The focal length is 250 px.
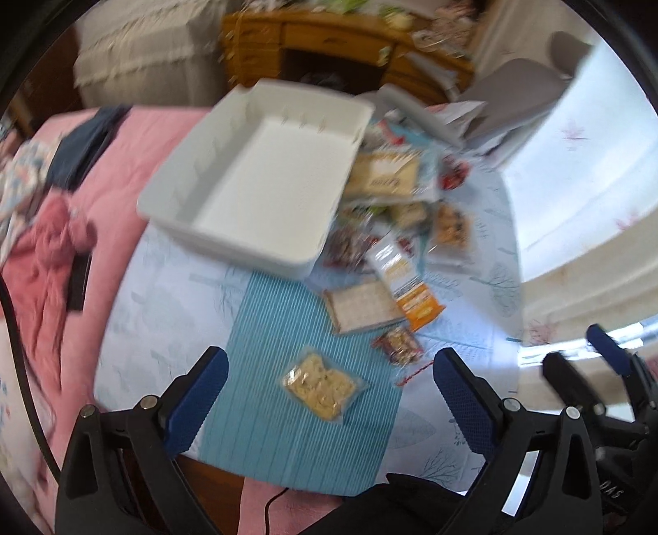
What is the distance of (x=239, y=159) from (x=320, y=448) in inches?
18.53

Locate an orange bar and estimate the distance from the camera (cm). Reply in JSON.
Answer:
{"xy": [405, 280], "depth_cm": 31.7}

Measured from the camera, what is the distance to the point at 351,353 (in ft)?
1.049

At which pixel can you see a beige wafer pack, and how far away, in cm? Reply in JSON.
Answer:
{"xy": [362, 305], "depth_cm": 32.9}

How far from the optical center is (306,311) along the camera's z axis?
0.329 metres

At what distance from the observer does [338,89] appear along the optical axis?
118.5cm

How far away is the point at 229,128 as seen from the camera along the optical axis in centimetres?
38.5

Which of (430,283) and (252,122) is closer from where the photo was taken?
(430,283)

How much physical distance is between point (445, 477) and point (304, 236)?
0.436 metres

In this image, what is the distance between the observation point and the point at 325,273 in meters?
0.348

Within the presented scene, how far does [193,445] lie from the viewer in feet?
0.817

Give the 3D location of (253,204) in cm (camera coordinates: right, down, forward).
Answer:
(-11.5, -11.6, 37.0)

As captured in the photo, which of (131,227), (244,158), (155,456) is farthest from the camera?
(131,227)

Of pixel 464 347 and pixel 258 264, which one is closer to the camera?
pixel 258 264

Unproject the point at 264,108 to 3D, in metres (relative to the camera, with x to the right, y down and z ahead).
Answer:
(-0.123, -0.329, 0.398)

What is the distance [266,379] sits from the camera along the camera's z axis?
11.62 inches

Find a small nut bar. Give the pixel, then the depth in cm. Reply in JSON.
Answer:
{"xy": [399, 348], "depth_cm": 29.7}

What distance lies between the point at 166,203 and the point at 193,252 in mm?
88

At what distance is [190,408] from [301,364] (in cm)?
23.4

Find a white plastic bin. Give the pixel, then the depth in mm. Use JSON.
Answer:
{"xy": [263, 177], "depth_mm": 388}

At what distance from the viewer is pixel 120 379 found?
0.844 feet
